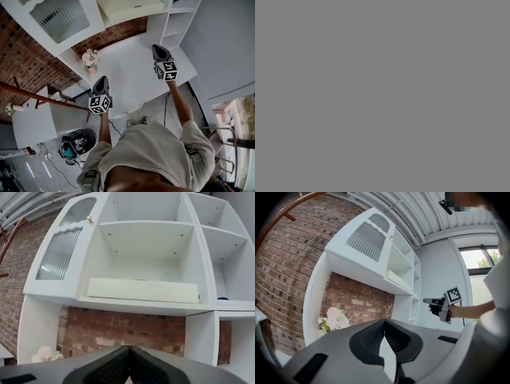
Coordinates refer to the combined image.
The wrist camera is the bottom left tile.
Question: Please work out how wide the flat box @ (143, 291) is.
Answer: 57 millimeters

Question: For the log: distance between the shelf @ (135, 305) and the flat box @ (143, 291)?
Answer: 45 millimeters

